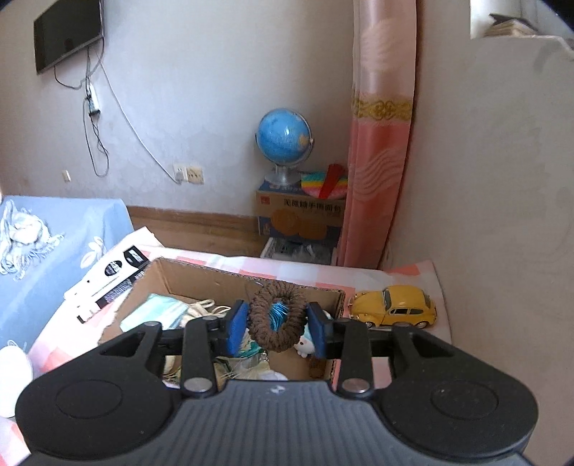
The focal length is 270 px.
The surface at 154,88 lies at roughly 99.0 cm from the camera.
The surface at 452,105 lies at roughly 32.4 cm from the camera.
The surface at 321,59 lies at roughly 81.6 cm from the camera.
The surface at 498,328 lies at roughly 18.6 cm from the camera.
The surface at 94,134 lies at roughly 118.7 cm from the camera.
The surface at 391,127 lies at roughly 56.6 cm from the camera.
